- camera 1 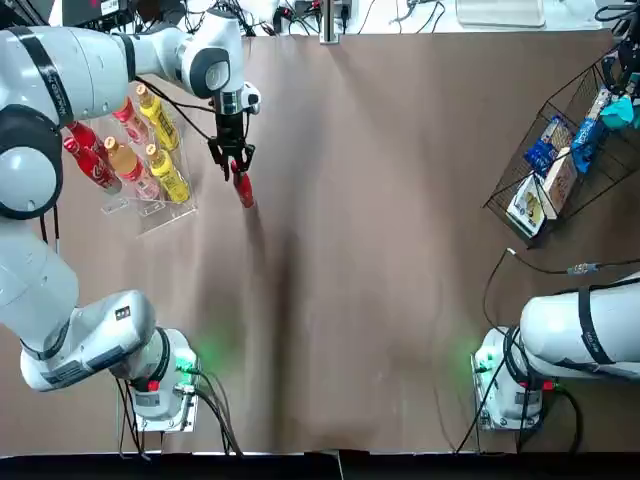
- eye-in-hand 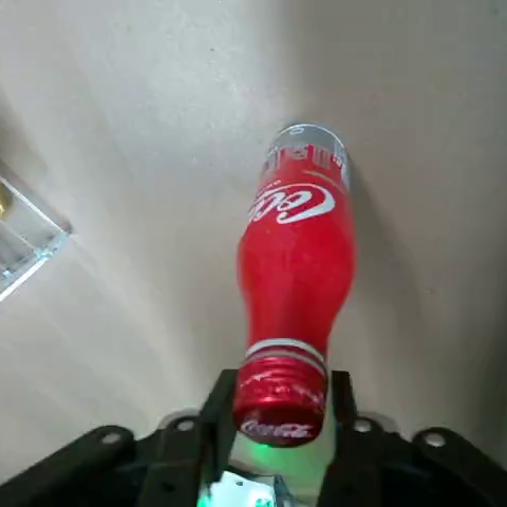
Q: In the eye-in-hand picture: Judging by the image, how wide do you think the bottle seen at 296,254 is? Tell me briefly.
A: The bottle seen at 296,254 has a width of 4.5 cm.
